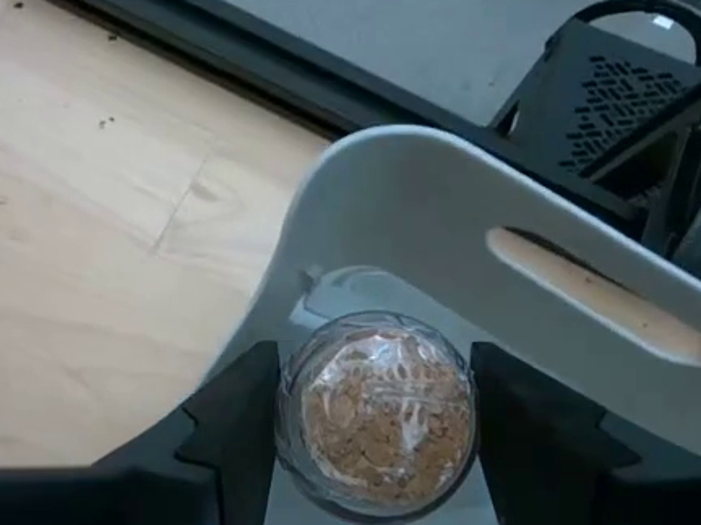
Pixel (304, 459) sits 0.087 m from the camera.
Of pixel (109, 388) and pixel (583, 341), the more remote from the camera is pixel (109, 388).
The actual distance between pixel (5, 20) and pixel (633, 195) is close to 0.243 m.
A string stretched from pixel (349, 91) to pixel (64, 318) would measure 0.122 m.
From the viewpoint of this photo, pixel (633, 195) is 0.204 m away.
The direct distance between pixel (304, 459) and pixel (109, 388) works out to 0.103 m.
